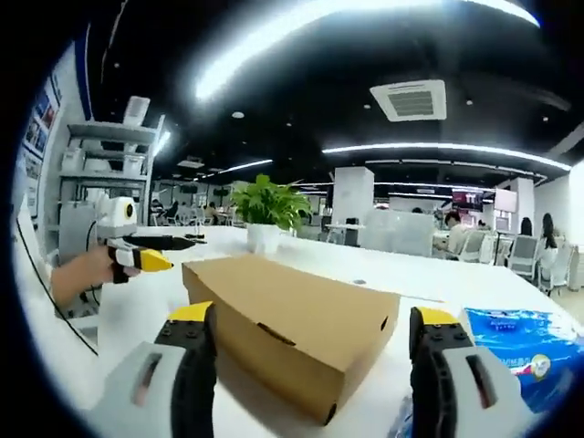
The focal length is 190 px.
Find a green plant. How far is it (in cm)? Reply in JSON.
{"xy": [266, 203], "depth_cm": 75.0}
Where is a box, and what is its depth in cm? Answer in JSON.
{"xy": [308, 333], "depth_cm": 12.9}
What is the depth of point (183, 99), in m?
2.120
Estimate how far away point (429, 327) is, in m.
0.069
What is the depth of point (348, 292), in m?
0.224
